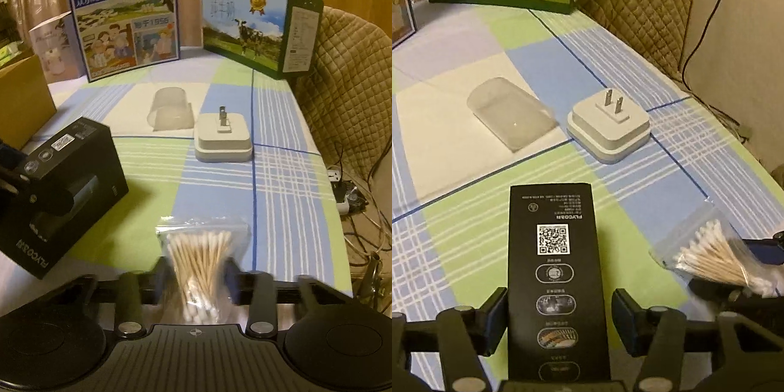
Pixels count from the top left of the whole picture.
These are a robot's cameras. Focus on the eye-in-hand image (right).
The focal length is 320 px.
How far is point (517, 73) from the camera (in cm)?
33.8
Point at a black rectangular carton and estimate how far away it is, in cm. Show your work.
Position in the image: (557, 280)
Edges: (508, 284), (601, 281)
Apparent span = sqrt((601 - 508)**2 + (284 - 281)**2) = 93 px
Actual span ~ 4.2 cm
Distance from the camera = focal length * actual span / apparent span = 320 * 4.2 / 93 = 14.5 cm
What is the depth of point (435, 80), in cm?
33.2
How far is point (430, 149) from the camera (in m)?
0.281
